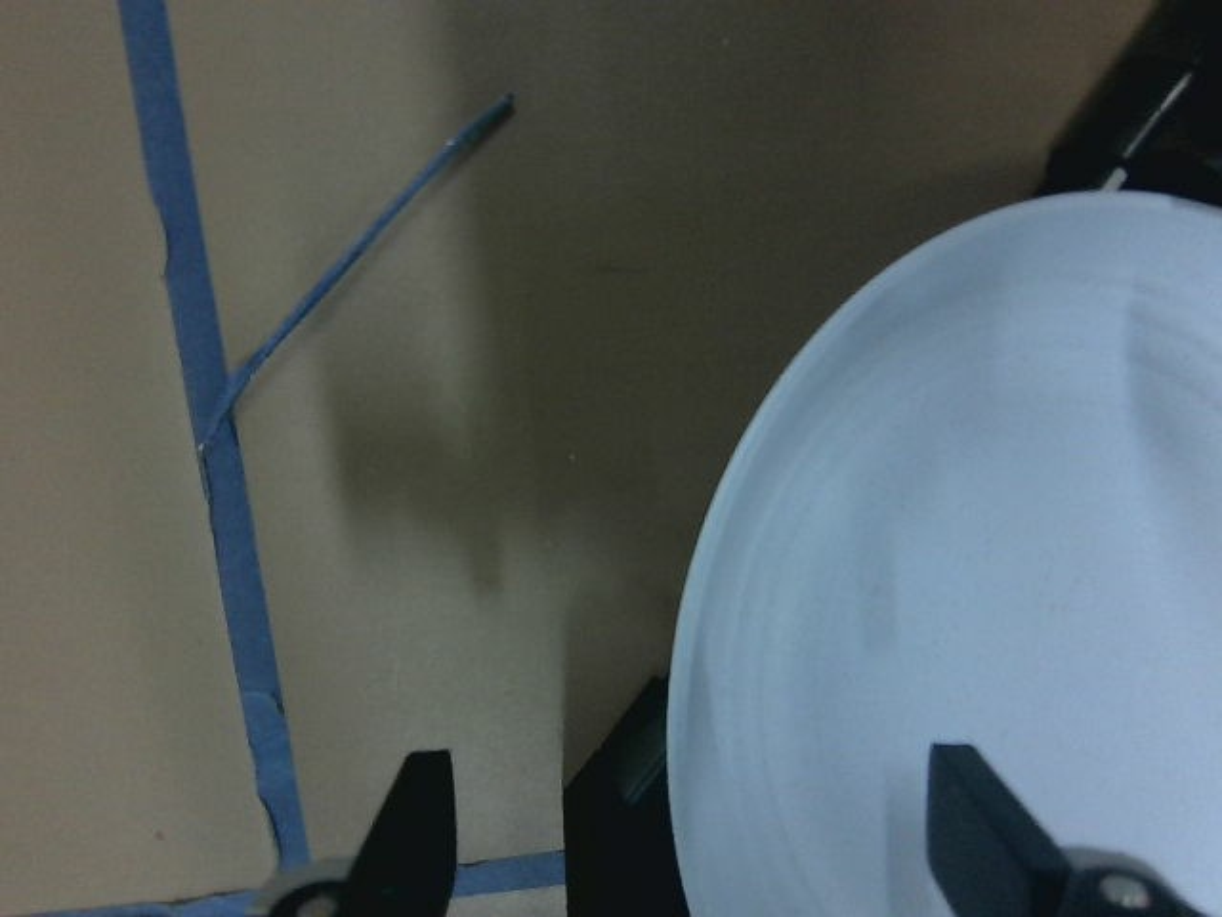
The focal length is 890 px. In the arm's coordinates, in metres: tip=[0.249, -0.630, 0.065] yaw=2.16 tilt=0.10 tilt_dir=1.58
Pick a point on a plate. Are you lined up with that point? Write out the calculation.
Plate: at (961, 545)
Where the gripper would land: (680, 764)
Offset right in the picture ≈ 0.069 m
Offset up in the picture ≈ 0.031 m
Picture right, in the arm's axes = (cos(yaw), sin(yaw)) = (cos(2.16), sin(2.16)) = (-0.556, 0.831)
Picture up, in the arm's axes = (-sin(yaw), cos(yaw)) = (-0.831, -0.556)
Move = offset right × picture right + offset up × picture up = 0.069 × (-0.556, 0.831) + 0.031 × (-0.831, -0.556) = (-0.064, 0.040) m
New position = tip + move = (0.249, -0.630) + (-0.064, 0.040) = (0.185, -0.590) m
Length of the move = √((-0.064)² + 0.040²) = 0.075 m
Lined up (within 0.02 m)? 0.075 ≥ 0.02, so no
